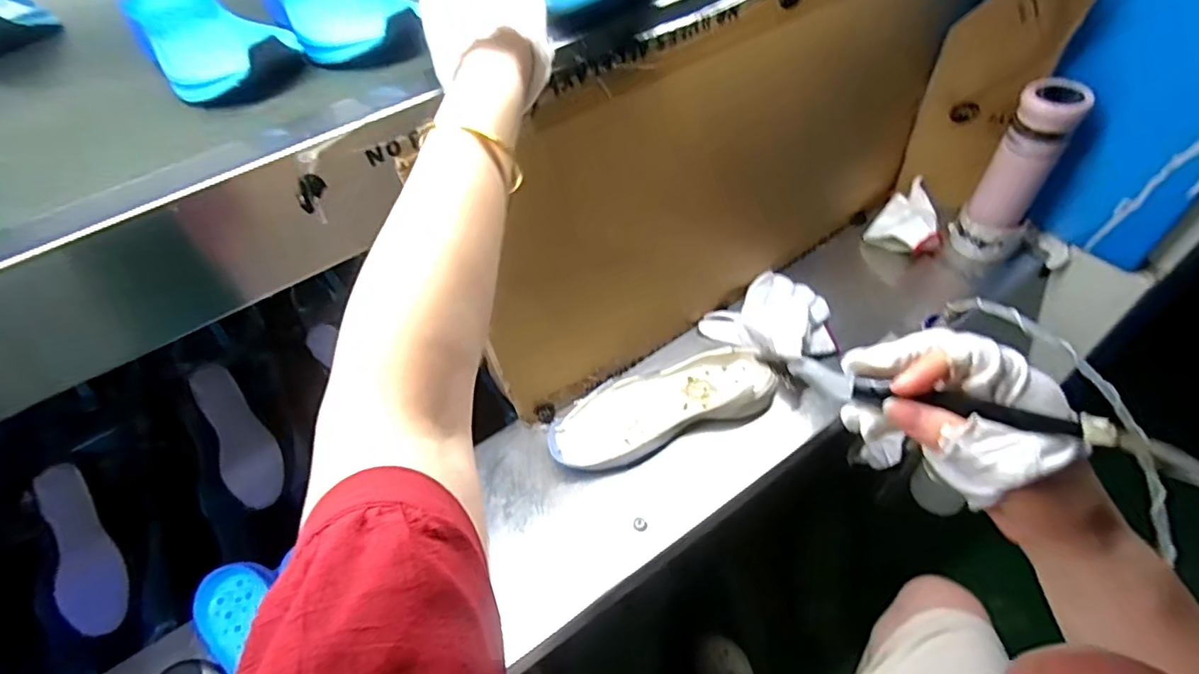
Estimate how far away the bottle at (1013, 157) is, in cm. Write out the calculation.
Endpoints: (1070, 79), (971, 260)
True size ≈ 27.4 cm
Size in pixels = √((1070 - 971)² + (260 - 79)²) = 206 px
Focal length ≈ 560 px
Distance from the camera = focal length × true size / size in pixels = 560 × 27.4 / 206 = 74.5 cm
